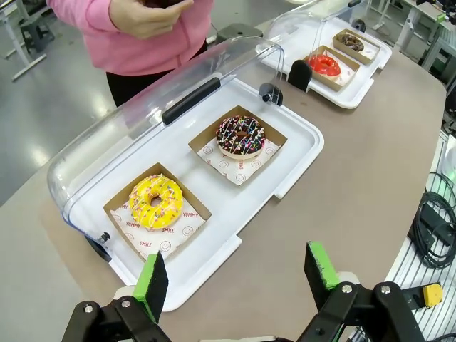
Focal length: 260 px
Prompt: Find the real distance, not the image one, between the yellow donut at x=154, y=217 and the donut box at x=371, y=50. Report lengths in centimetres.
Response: 83.6 cm.

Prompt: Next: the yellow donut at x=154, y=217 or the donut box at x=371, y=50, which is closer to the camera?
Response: The yellow donut.

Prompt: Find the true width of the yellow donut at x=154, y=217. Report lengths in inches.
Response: 3.6 in.

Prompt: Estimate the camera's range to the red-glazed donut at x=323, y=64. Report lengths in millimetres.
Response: 601 mm.

